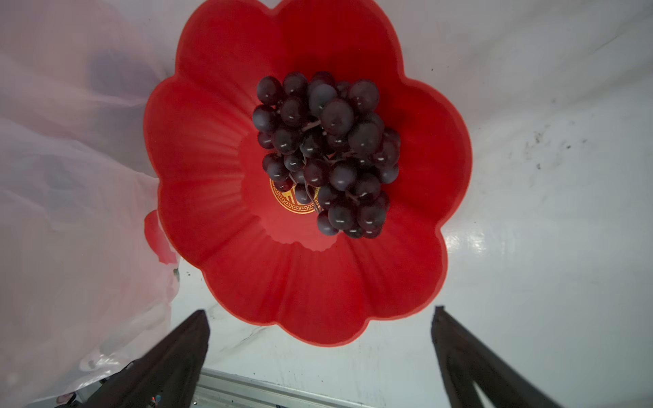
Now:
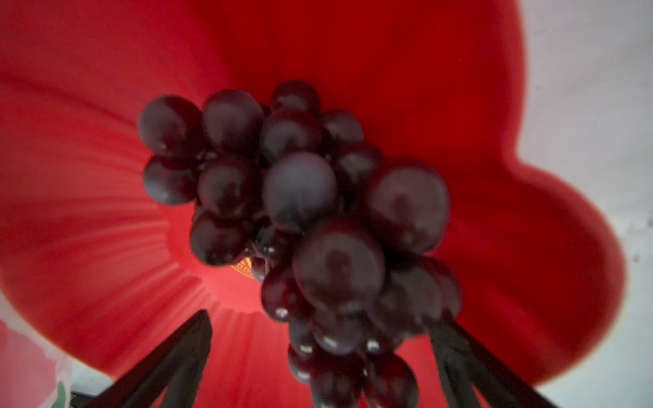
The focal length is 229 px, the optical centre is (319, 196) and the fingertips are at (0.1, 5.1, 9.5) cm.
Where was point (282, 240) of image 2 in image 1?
[315, 144]
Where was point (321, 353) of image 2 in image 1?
[332, 196]
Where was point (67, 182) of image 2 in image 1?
[201, 141]
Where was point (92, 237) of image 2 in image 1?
[204, 179]
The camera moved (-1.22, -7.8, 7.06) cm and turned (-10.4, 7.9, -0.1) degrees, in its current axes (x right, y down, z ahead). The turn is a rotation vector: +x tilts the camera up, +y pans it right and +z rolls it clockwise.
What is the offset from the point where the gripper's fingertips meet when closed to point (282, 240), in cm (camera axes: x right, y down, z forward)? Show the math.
Match in image 1: (315, 144)
Lens distortion: small
With the camera's turn undone = (315, 144) rotated by (10.4, -7.9, 0.1) degrees = (282, 97)
Shift in y = 97 - 240 = -143 px
Pixels from centre = 97 - 196 = -99 px
Depth = (focal length * move down - pixels from centre * move ahead) / shift = (229 * (-7.8) - (-99) * 7.06) / (-143) = (-1786.2 - (-698.94)) / (-143) = -1087.26 / (-143) = 7.6 cm
Right of the camera = (x - centre x) * depth / focal length = (282 - 319) * 7.6 / 229 = -1.2 cm
Down from the camera = (y - centre y) * depth / focal length = (240 - 196) * 7.6 / 229 = 1.5 cm
Offset = (right, down, depth) - fingertips = (-1.2, 1.5, 7.6) - (0.1, 5.1, 9.5) = (-1.3, -3.6, -1.9) cm
Between the fingers? no
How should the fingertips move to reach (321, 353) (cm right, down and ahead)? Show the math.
Match in image 1: (332, 196)
Lens distortion: small
With the camera's turn undone = (332, 196) rotated by (10.4, -7.9, 0.1) degrees = (300, 154)
Shift in y = 154 - 353 = -199 px
Pixels from centre = 154 - 196 = -42 px
Depth = (focal length * move down - pixels from centre * move ahead) / shift = (229 * (-7.8) - (-42) * 7.06) / (-199) = (-1786.2 - (-296.52)) / (-199) = -1489.68 / (-199) = 7.5 cm
Right of the camera ~ 0.1 cm
Down from the camera ~ 4.8 cm
Offset = (right, down, depth) - fingertips = (0.1, 4.8, 7.5) - (0.1, 5.1, 9.5) = (0.0, -0.3, -2.0) cm
Between the fingers? maybe
